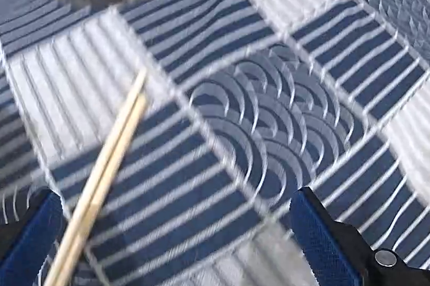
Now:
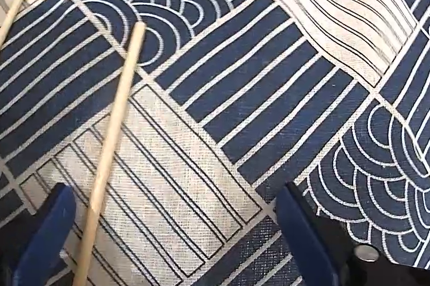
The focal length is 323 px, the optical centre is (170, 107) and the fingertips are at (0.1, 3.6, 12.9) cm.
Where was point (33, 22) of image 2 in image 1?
[146, 135]
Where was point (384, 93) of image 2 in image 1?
out of view
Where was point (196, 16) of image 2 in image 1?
[316, 156]
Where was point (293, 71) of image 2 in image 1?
[393, 216]
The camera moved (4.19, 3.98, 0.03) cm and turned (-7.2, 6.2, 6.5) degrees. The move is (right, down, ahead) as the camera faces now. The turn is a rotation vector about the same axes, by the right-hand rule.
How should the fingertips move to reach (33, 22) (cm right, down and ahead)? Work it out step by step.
Same point in image 1: (146, 135)
Lens distortion: too large to triangulate
Depth by eye ≈ 14.8 cm
Right of the camera ≈ -6.9 cm
Down from the camera ≈ -4.3 cm
Offset = (right, down, depth) − fingertips = (-6.9, -4.3, 14.8) − (0.1, 3.6, 12.9) = (-7.0, -7.9, 1.9) cm
Between the fingers? no
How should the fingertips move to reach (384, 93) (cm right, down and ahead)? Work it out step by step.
Same point in image 1: out of view, so can't triangulate
Depth by eye ≈ 13.2 cm
Right of the camera ≈ 10.4 cm
Down from the camera ≈ -0.7 cm
Offset = (right, down, depth) − fingertips = (10.4, -0.7, 13.2) − (0.1, 3.6, 12.9) = (10.3, -4.3, 0.3) cm
Between the fingers? no
